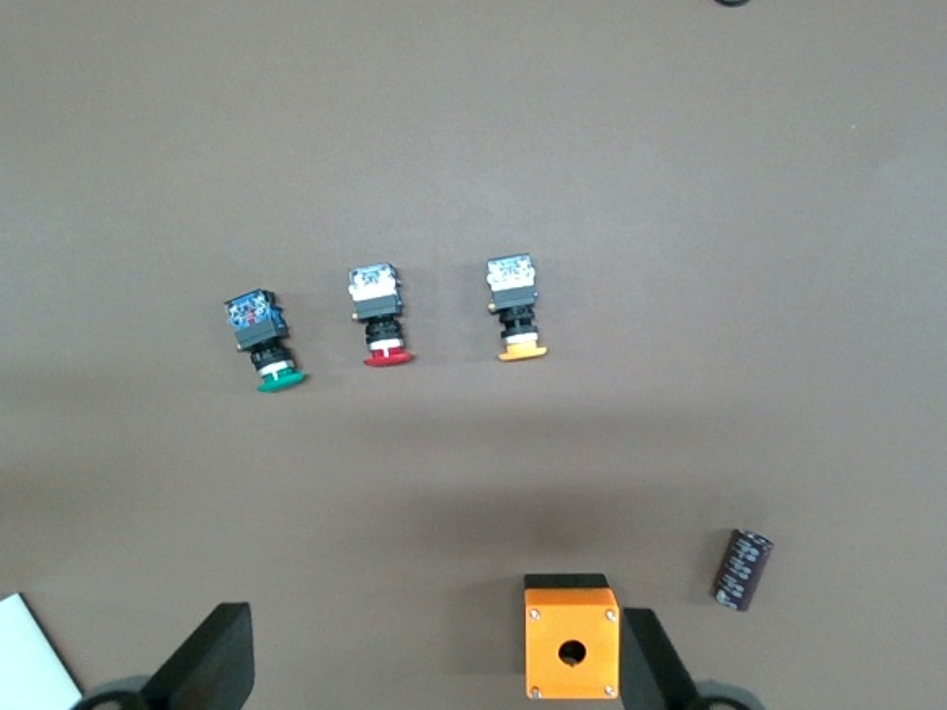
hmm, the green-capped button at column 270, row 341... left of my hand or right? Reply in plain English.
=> My answer: left.
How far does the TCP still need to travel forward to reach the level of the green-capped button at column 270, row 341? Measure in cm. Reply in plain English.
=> I'd say 35.6 cm.
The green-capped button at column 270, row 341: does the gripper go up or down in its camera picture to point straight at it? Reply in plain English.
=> Move up in the image.
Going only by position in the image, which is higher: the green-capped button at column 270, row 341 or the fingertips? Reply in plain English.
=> In the image, the green-capped button at column 270, row 341 appears higher than the fingertips.
